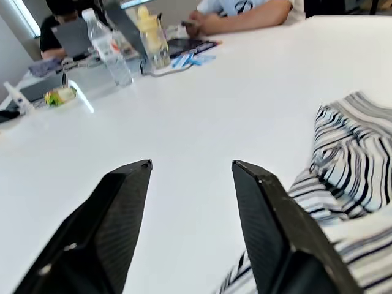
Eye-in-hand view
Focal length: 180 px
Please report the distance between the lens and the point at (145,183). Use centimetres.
9.3 centimetres
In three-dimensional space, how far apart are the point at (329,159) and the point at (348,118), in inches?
4.1 inches
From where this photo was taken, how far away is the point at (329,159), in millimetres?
215 millimetres
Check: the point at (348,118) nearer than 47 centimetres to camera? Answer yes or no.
yes
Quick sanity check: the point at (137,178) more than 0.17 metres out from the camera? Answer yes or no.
no
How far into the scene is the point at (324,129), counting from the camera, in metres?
0.268 metres
